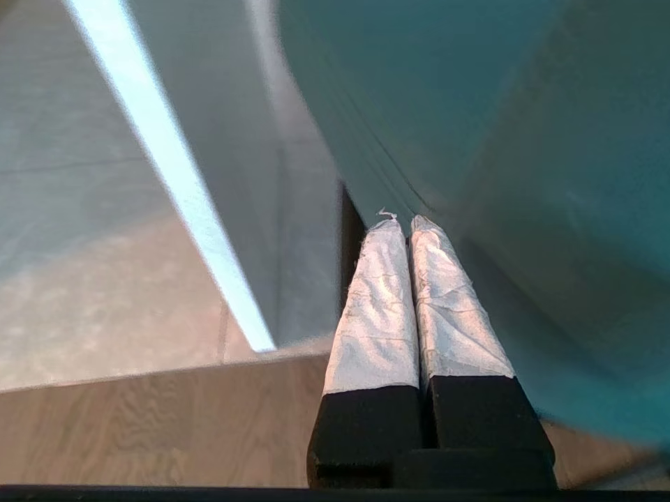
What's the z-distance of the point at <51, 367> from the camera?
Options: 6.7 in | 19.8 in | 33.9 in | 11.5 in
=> 33.9 in
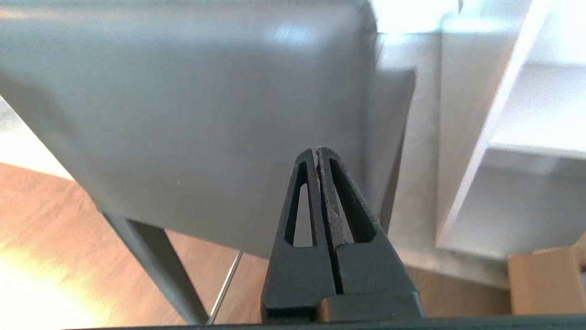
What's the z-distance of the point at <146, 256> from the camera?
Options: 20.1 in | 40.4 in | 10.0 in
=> 20.1 in
